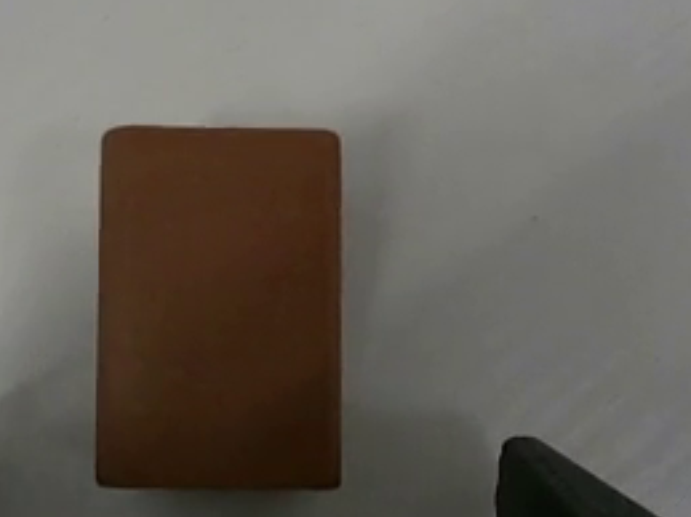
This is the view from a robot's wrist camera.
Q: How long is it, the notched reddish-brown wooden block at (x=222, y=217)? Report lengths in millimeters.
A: 44 millimeters
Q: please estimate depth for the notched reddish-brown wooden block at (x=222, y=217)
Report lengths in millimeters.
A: 129 millimeters
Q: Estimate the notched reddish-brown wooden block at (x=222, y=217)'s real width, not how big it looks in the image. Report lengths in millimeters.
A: 29 millimeters
